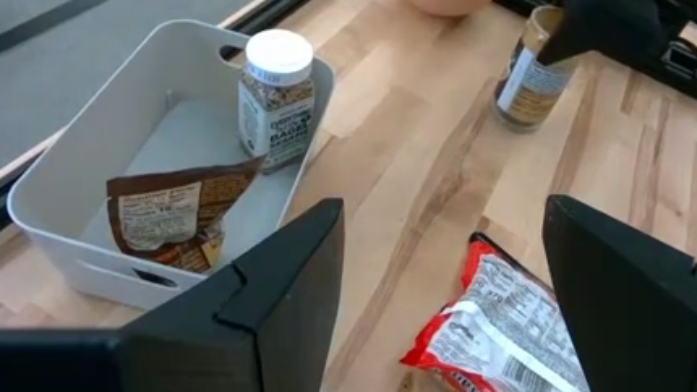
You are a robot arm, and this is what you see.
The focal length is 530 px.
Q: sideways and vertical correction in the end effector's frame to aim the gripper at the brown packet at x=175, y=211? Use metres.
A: 0.131 metres left and 0.084 metres down
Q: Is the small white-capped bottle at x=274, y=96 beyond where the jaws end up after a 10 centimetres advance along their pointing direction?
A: yes
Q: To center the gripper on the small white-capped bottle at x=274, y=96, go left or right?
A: left
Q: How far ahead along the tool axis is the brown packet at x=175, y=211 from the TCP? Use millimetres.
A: 153 millimetres
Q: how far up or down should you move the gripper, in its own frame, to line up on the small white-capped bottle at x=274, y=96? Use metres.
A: 0.046 metres down
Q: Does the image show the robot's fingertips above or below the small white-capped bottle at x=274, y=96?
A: below
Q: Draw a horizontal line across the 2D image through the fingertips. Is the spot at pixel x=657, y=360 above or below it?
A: below
